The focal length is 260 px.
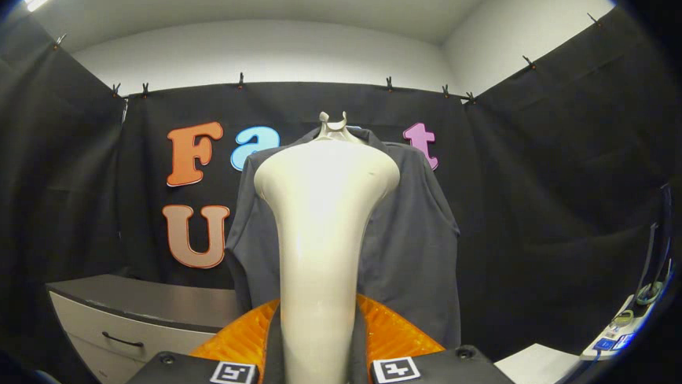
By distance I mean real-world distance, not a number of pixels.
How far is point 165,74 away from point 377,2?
6.125ft

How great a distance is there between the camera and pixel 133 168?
3.263 feet

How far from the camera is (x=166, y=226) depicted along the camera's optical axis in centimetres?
99.9

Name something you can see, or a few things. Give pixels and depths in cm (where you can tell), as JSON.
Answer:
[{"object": "dark grey shirt", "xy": [408, 243], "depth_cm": 49.0}, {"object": "garment steamer", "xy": [322, 251], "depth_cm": 11.8}, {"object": "pale hanger", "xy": [331, 129]}]

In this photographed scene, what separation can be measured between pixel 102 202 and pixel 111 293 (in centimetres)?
73.6

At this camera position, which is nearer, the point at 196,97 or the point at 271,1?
the point at 196,97

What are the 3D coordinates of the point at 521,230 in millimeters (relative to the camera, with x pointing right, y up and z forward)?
(885, -214, 1016)

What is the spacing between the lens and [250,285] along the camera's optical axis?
1.320 ft

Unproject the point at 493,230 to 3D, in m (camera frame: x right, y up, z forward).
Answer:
(0.810, -0.227, 1.172)

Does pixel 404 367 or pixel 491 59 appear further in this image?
pixel 491 59

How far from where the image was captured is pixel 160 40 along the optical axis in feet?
4.617

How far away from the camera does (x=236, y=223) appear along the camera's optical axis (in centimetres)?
44.9

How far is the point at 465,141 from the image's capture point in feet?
4.331

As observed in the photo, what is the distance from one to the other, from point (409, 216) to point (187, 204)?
99.3cm

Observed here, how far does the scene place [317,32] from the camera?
5.775 feet

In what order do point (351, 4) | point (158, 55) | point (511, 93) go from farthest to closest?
point (351, 4) > point (158, 55) > point (511, 93)

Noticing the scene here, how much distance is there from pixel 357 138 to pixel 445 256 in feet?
1.156

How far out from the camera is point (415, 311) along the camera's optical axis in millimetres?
450
